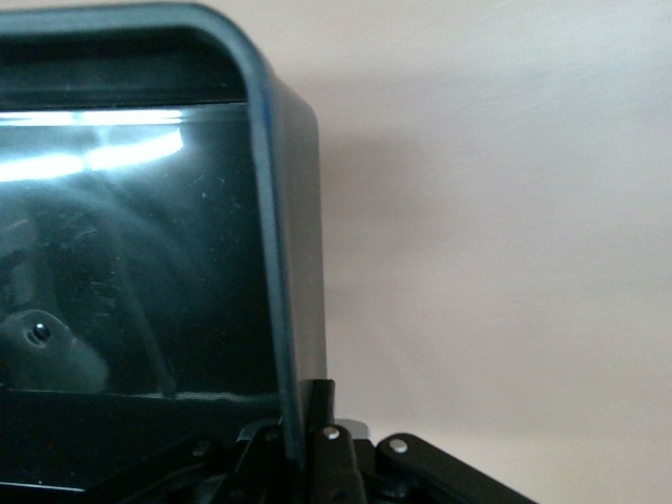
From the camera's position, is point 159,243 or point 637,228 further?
point 637,228

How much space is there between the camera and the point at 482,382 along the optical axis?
304 mm

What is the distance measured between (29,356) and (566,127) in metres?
0.364

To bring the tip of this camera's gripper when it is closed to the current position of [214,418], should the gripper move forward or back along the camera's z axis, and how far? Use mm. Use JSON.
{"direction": "forward", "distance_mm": 85}

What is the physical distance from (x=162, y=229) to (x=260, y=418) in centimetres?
12.5

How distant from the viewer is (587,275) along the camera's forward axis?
0.879 feet

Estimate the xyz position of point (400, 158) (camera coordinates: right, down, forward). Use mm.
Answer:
(40, -62, 263)

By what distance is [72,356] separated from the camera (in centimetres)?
25.5

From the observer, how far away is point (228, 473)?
0.098 metres

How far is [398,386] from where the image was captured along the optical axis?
317mm

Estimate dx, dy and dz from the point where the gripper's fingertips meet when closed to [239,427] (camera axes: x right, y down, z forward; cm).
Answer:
(-4.9, 4.6, 8.1)

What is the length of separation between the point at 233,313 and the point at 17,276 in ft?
0.436

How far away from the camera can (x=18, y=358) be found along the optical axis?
25.9 cm

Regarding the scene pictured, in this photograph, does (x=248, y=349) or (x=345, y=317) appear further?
(x=345, y=317)

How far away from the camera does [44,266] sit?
23.6 centimetres

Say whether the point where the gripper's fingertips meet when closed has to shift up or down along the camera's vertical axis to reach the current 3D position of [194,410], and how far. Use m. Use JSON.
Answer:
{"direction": "down", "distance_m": 0.038}

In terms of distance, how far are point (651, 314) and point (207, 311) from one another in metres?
0.287

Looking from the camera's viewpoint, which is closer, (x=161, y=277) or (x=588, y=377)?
(x=161, y=277)

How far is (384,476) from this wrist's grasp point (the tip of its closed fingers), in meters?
0.062

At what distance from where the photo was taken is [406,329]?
0.985 feet

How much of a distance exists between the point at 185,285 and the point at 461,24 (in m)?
0.219

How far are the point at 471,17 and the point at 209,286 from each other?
0.216m

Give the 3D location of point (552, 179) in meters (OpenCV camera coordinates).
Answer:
(0.134, -0.047, 0.252)

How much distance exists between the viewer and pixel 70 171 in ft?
0.707

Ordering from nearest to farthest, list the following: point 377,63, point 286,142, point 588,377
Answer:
point 286,142 < point 377,63 < point 588,377

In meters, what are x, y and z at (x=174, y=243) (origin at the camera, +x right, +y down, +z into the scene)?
(-0.091, -0.006, 0.224)

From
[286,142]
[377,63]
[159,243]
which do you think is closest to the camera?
[286,142]
